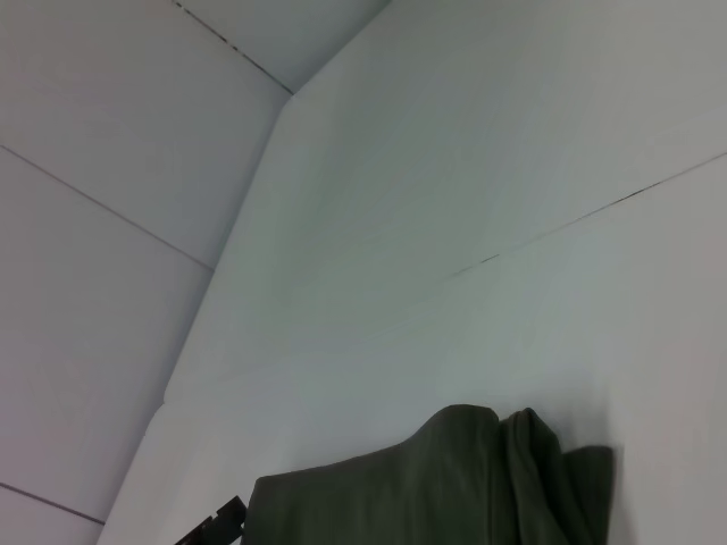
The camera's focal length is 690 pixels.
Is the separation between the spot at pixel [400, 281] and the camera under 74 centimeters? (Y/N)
Y

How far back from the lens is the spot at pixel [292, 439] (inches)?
22.5 inches

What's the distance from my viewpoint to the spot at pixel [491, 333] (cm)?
43.7 centimeters

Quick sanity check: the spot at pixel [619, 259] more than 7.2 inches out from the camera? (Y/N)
Y

